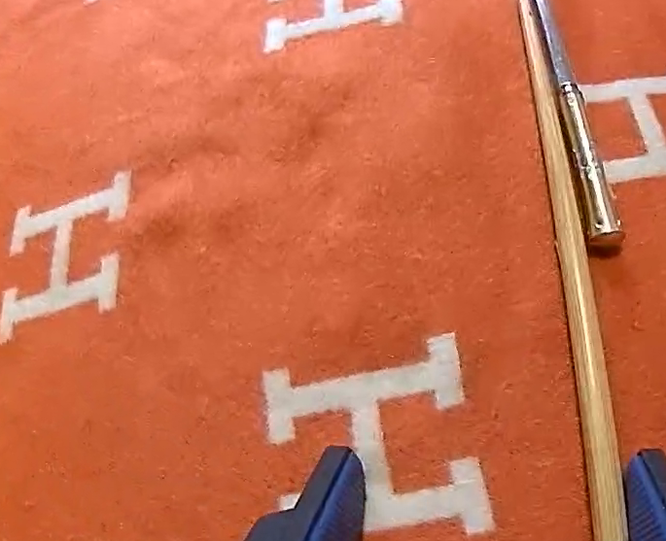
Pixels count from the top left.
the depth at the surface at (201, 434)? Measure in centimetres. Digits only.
13.7
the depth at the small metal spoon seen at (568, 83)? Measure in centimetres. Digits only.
15.3
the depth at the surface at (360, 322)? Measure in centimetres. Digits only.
14.0
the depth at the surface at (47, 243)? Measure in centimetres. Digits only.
17.4
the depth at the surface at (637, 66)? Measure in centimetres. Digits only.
15.6
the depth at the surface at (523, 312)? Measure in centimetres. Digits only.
13.2
